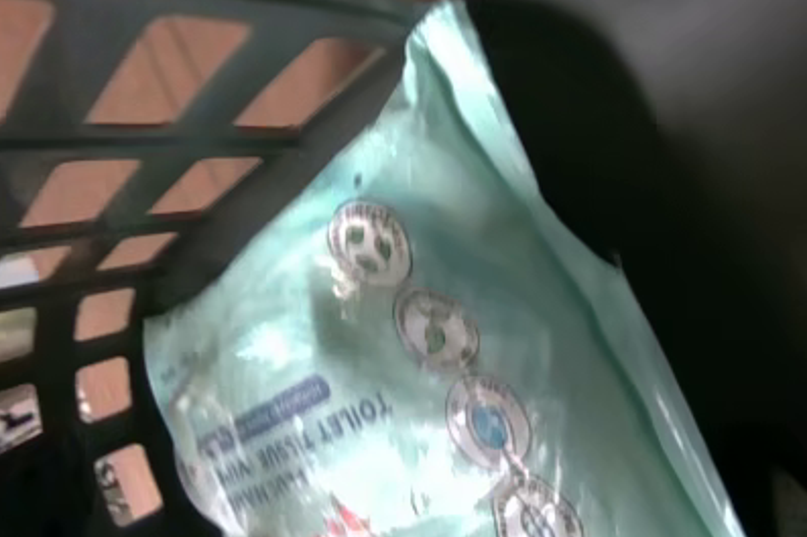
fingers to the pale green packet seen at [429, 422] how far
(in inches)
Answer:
roughly 0.3 inches
